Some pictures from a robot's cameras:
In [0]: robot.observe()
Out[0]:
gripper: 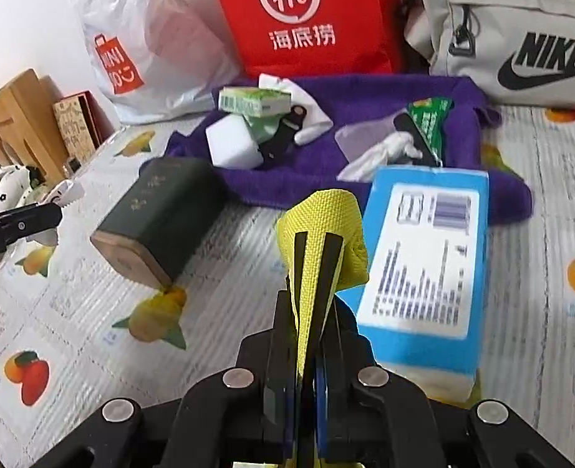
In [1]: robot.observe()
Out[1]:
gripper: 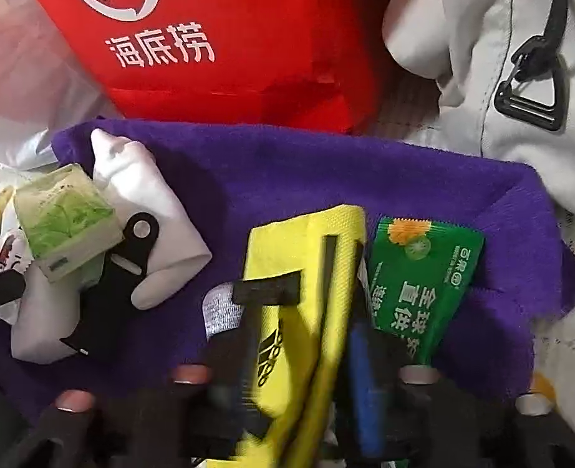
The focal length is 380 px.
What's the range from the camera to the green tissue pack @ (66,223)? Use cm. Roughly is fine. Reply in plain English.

The green tissue pack @ (66,223) lies at roughly 18 centimetres from the camera.

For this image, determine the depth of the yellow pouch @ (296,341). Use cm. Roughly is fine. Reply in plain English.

The depth of the yellow pouch @ (296,341) is 11 centimetres.

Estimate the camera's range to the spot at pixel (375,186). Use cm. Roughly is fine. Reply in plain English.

The depth of the spot at pixel (375,186) is 19 centimetres.

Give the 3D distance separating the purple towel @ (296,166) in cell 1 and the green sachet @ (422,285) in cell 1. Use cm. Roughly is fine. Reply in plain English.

The distance of the purple towel @ (296,166) in cell 1 from the green sachet @ (422,285) in cell 1 is about 10 centimetres.

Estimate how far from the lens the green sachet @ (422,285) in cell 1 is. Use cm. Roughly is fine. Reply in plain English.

The green sachet @ (422,285) in cell 1 sits 16 centimetres from the camera.

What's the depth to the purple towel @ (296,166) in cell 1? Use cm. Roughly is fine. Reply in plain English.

Relative to the camera, the purple towel @ (296,166) in cell 1 sits at a depth of 21 centimetres.

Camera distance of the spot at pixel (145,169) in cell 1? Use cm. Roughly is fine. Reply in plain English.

The spot at pixel (145,169) in cell 1 sits 22 centimetres from the camera.

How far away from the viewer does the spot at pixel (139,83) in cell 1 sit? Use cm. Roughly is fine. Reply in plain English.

Along the camera's viewing axis, the spot at pixel (139,83) in cell 1 is 25 centimetres out.

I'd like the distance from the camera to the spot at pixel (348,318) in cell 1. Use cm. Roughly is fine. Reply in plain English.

Seen from the camera, the spot at pixel (348,318) in cell 1 lies at a depth of 11 centimetres.

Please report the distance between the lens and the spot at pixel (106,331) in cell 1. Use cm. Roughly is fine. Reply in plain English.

The distance from the camera to the spot at pixel (106,331) in cell 1 is 20 centimetres.

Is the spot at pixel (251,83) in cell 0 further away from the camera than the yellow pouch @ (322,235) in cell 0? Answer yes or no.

yes

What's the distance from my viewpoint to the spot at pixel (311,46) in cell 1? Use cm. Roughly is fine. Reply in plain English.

From the look of it, the spot at pixel (311,46) in cell 1 is 17 centimetres from the camera.

